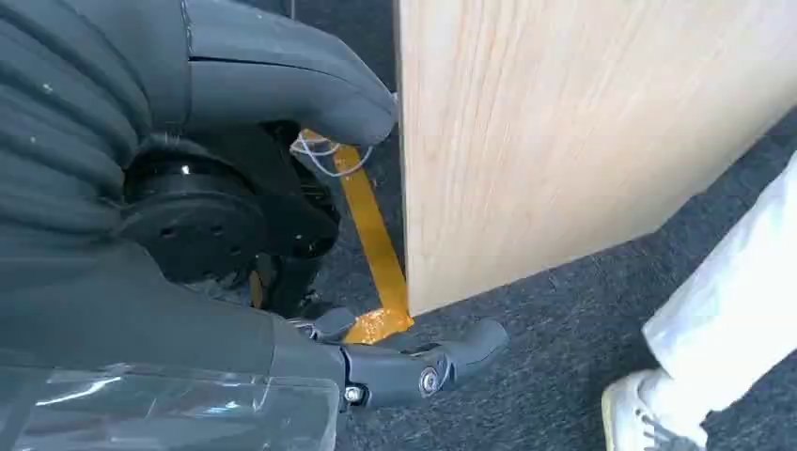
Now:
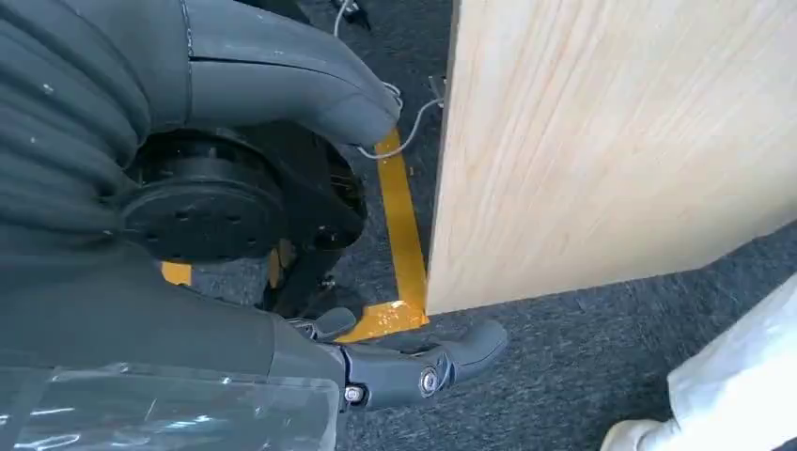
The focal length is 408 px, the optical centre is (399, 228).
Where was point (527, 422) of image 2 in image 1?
[523, 401]
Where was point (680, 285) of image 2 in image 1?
[639, 249]
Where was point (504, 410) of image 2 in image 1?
[499, 394]
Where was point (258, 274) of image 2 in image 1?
[241, 300]
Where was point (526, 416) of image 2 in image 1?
[521, 396]
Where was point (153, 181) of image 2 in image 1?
[137, 201]
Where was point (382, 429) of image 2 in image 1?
[386, 435]
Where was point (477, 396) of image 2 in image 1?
[472, 385]
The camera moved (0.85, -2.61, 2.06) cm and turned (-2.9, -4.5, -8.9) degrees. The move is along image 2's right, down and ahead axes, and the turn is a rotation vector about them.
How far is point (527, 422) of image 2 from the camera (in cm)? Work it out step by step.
Same point in image 1: (523, 401)
Lens distortion: small
Without the rotation = (523, 401) rotated by (2.9, 4.5, 8.9) degrees = (529, 401)
Shift in y = 401 - 422 = -21 px
Pixels from centre = 401 - 228 = 173 px
Depth = (focal length * move down - pixels from centre * move ahead) / shift = (408 * (-2.61) - 173 * 2.06) / (-21) = (-1064.88 - 356.38) / (-21) = -1421.26 / (-21) = 67.7 cm
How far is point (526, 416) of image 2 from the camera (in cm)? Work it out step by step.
Same point in image 1: (521, 396)
Lens distortion: small
Without the rotation = (521, 396) rotated by (2.9, 4.5, 8.9) degrees = (527, 395)
Shift in y = 395 - 416 = -21 px
Pixels from centre = 395 - 228 = 167 px
Depth = (focal length * move down - pixels from centre * move ahead) / shift = (408 * (-2.61) - 167 * 2.06) / (-21) = (-1064.88 - 344.02) / (-21) = -1408.9 / (-21) = 67.1 cm
